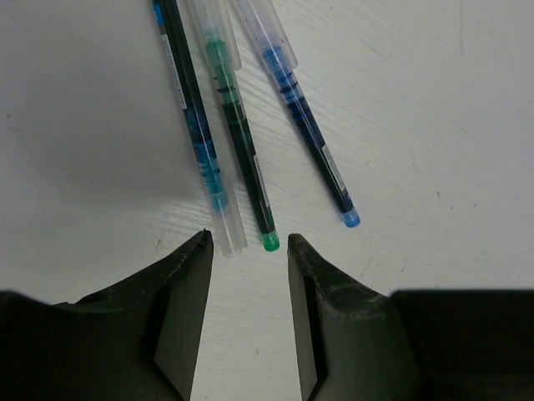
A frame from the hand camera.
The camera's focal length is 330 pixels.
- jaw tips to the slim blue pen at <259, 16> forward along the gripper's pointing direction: 7 centimetres
